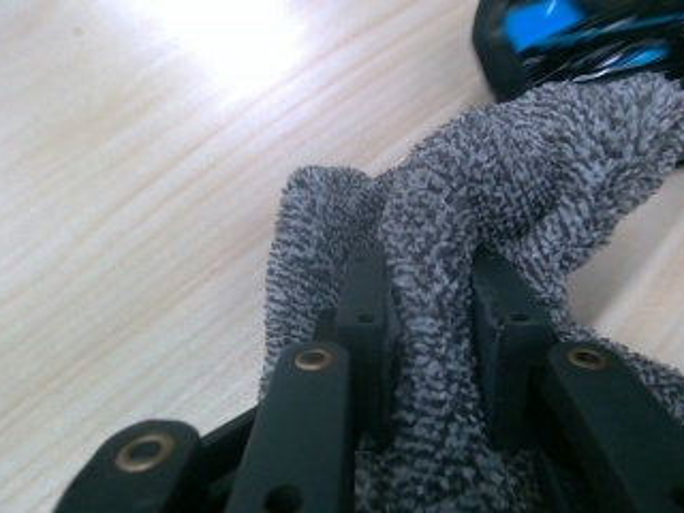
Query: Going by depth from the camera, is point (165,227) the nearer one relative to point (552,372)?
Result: nope
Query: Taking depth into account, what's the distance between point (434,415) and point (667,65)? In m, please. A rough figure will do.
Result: 0.13 m
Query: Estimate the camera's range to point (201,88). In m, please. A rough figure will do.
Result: 0.19 m
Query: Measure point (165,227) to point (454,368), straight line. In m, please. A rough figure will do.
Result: 0.12 m
